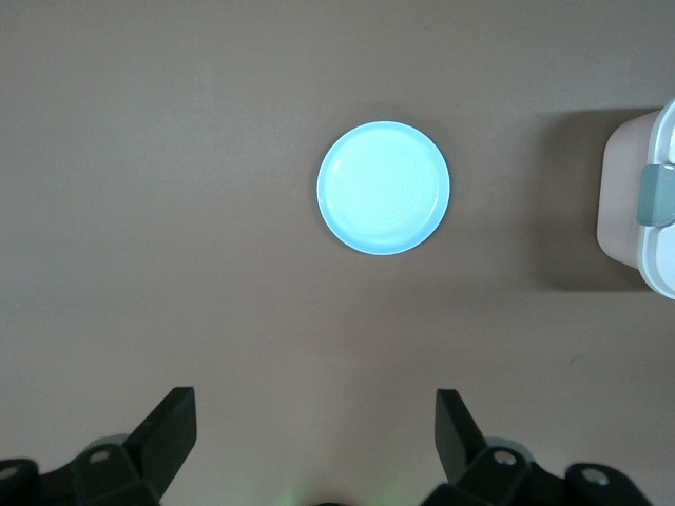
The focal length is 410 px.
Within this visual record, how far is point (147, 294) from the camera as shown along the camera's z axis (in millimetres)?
639

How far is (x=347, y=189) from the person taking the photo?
0.59m

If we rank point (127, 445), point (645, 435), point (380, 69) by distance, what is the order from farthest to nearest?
point (645, 435), point (380, 69), point (127, 445)

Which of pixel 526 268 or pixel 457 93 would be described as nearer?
pixel 457 93

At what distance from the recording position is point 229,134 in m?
0.59

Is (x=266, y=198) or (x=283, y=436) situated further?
(x=283, y=436)

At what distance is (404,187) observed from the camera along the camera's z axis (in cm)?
58.1

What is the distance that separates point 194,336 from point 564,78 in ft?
2.16

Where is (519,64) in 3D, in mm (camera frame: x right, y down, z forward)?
(243, -263, 552)

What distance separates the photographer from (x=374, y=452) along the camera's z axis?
67.1 cm

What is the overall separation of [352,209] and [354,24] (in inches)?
9.85

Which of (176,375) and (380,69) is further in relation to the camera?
(176,375)

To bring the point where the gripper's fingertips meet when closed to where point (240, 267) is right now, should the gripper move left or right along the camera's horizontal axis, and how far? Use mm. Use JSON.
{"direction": "left", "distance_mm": 142}

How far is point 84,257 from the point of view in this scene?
24.90 inches

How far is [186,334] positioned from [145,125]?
322mm

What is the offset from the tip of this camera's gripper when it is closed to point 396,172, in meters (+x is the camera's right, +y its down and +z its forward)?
(0.088, -0.183, 0.414)

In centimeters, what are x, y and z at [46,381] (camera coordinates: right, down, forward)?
(-49.0, 20.6, 67.5)

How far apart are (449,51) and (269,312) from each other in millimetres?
456

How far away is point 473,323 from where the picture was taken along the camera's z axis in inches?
24.50

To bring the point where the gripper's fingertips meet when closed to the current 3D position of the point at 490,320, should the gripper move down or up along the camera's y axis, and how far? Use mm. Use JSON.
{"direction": "down", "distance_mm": 34}

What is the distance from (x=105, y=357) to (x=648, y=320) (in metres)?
0.85

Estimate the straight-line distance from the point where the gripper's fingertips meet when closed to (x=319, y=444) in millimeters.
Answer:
566

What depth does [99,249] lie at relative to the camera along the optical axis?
629 millimetres

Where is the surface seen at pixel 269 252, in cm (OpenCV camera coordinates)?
(-10.7, -0.8, 61.7)

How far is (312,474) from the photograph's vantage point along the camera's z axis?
2.246 feet

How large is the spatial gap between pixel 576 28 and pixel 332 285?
48.3 centimetres

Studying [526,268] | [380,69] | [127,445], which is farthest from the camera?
[526,268]
